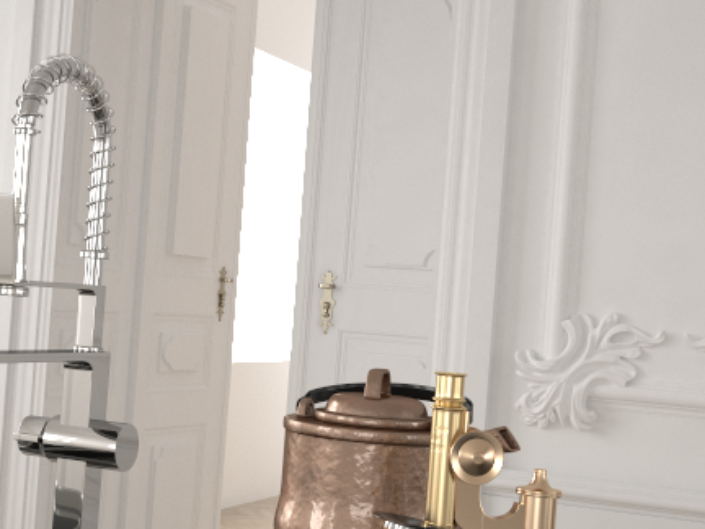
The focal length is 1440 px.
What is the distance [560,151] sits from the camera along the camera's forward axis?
12.5 feet

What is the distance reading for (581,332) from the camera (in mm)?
3762

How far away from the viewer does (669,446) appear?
3.68m

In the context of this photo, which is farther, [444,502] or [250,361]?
[250,361]

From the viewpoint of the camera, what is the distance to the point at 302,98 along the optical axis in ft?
30.6

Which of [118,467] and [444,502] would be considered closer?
[444,502]

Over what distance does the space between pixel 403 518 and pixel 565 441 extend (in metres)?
2.70

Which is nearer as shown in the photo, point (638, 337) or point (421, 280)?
point (638, 337)

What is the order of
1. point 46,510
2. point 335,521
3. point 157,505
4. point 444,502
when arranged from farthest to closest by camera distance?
point 157,505 > point 46,510 > point 335,521 > point 444,502

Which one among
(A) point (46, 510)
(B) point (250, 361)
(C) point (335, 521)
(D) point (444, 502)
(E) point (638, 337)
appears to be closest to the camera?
(D) point (444, 502)

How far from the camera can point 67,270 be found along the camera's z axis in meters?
4.49

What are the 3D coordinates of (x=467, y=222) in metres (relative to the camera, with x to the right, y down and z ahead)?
(0.30, -0.11, 3.87)

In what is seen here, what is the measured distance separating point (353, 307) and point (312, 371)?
25 cm

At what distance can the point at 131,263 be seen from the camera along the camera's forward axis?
4.86m

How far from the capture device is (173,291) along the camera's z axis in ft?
16.6

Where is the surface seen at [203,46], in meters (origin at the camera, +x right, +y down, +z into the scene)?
(-0.53, -0.78, 5.12)

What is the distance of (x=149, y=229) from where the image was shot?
16.1ft

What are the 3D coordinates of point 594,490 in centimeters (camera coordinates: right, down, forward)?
(61, 57, 370)

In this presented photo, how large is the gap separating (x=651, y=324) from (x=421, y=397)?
238 cm

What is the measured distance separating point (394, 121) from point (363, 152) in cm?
14

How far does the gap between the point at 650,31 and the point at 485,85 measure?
44 centimetres

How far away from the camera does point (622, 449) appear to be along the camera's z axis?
3.72m

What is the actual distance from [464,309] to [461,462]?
277 cm
